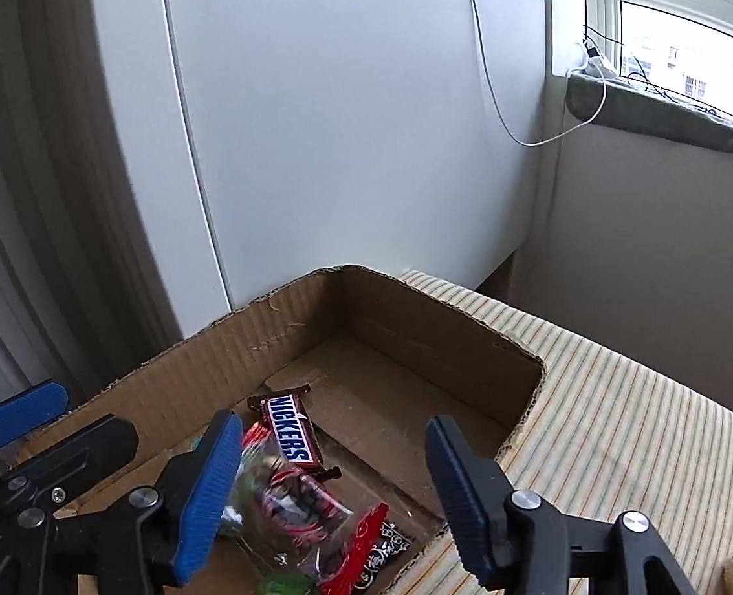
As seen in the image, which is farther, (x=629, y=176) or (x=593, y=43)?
(x=593, y=43)

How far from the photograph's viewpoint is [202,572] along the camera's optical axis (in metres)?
0.153

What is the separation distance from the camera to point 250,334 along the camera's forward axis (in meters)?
0.246

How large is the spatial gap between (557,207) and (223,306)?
2.069 feet

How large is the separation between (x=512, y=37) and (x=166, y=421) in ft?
1.854

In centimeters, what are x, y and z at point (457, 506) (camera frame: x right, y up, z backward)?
(2.2, -4.8, -8.2)

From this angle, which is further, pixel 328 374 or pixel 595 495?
pixel 328 374

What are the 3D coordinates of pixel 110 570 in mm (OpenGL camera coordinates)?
(-43, -47, -46)

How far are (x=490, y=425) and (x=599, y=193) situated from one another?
1.784 ft

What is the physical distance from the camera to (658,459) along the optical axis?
0.196 m

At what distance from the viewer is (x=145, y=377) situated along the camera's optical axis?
197mm

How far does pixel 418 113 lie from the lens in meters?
0.328

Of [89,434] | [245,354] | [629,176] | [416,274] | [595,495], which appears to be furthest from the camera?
[629,176]

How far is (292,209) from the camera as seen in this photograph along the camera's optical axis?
0.258 meters

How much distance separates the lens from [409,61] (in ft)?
0.962

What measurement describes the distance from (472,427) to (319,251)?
0.165 meters

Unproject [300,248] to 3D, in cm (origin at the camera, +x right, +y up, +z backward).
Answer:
(-4.6, 3.5, -27.7)

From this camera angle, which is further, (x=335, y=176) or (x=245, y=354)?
(x=335, y=176)

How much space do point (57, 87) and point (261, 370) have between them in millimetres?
261

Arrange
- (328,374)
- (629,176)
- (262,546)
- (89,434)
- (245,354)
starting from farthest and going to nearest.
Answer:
(629,176) > (328,374) > (245,354) > (262,546) > (89,434)

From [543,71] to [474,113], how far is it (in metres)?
0.274

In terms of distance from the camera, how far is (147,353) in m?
0.339

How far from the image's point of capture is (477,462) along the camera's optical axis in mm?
89
